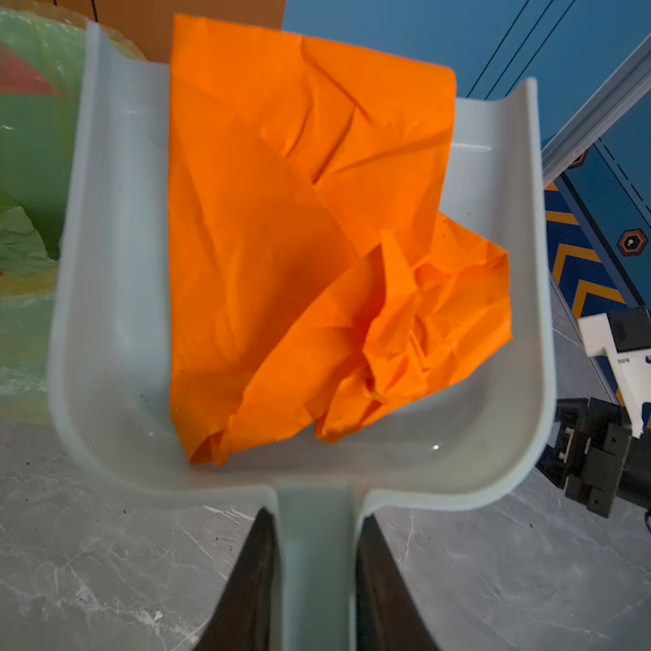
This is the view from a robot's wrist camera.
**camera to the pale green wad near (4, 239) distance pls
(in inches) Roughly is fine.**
Estimated at 15 in.

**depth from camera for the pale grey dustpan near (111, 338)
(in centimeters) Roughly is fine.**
It's 10 cm away.

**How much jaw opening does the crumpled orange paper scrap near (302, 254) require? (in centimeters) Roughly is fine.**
9 cm

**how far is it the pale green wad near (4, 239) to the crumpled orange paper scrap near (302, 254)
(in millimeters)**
roughly 426 mm

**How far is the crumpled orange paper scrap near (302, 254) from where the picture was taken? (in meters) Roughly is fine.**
The crumpled orange paper scrap near (302, 254) sits about 0.10 m away.

